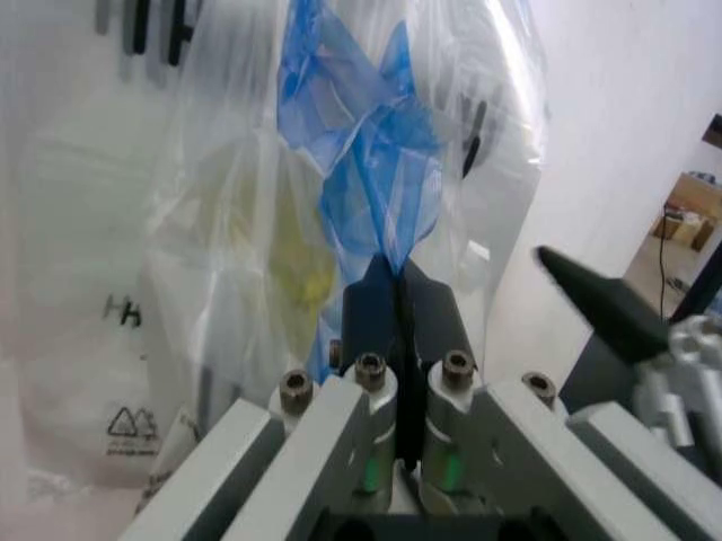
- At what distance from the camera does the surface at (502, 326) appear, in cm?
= 47
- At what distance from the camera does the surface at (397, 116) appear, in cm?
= 12
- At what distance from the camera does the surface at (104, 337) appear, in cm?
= 24
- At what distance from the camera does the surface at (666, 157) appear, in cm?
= 46
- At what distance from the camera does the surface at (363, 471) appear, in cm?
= 9
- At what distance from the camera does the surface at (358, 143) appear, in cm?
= 12
